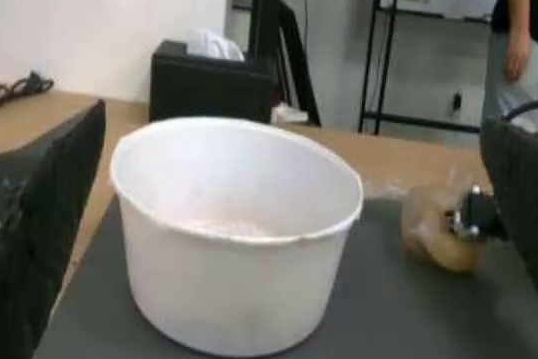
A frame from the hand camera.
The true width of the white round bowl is 17.9 cm.
